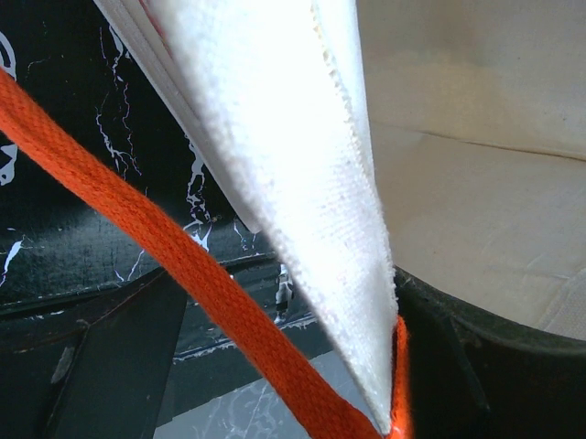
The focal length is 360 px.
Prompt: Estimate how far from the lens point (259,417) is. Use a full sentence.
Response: The range from the camera to point (259,417) is 14.2 inches.

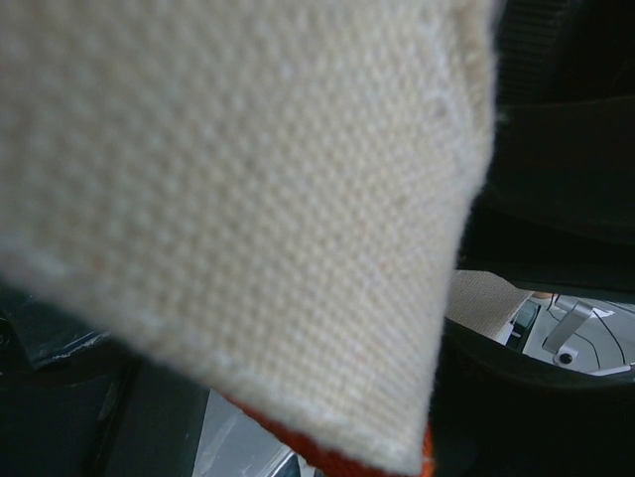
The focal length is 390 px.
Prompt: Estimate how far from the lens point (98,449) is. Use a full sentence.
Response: The range from the camera to point (98,449) is 2.9 inches.

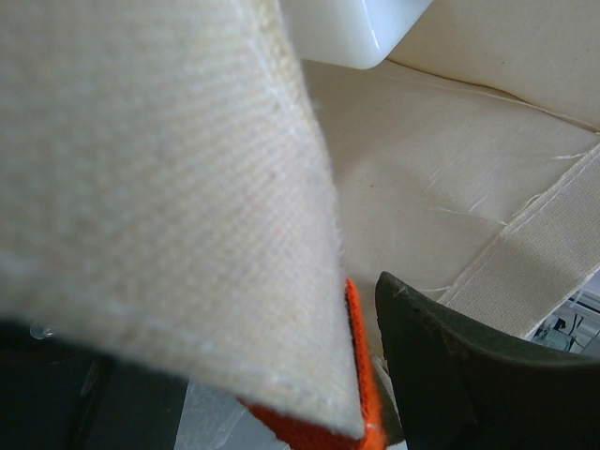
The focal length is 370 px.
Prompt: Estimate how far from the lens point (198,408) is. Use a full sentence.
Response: The range from the camera to point (198,408) is 15.7 inches.

